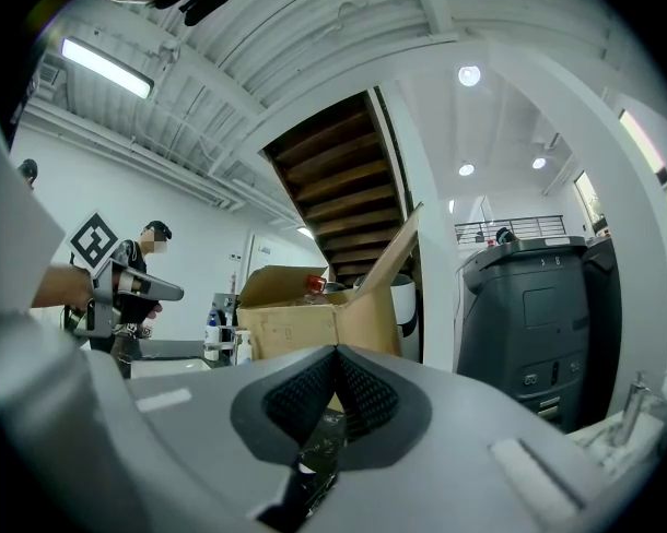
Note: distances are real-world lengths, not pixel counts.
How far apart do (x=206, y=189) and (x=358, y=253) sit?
7.686 ft

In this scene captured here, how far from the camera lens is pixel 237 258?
8.458 ft

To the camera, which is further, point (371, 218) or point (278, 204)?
point (278, 204)

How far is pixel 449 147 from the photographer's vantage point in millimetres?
3134

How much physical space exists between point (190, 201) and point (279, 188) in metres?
1.379

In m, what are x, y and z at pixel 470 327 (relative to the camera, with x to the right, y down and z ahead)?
(0.587, 0.262, 0.561)

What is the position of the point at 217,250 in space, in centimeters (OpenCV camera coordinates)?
(-181.9, -24.7, 228.8)

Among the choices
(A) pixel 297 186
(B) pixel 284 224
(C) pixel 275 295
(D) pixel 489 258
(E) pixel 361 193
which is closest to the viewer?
(D) pixel 489 258

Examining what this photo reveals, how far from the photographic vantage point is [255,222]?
288.1 cm

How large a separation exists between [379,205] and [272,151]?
140.8 cm

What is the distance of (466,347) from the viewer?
57.5cm

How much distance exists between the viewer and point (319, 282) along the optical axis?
0.919 metres

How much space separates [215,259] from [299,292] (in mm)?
2107

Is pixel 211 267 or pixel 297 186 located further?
pixel 211 267

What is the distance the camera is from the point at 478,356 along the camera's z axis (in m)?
0.471

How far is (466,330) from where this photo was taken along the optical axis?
60.5 centimetres

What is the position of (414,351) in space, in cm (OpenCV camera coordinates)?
(61.2, 64.2, 108.9)

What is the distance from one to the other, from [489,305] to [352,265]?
2.108 m

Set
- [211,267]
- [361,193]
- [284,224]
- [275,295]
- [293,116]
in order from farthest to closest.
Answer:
1. [284,224]
2. [211,267]
3. [361,193]
4. [293,116]
5. [275,295]

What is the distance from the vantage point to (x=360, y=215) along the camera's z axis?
1.957 meters

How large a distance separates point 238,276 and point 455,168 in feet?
20.018

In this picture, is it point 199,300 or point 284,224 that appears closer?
point 199,300

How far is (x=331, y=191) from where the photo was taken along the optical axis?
181.0 centimetres
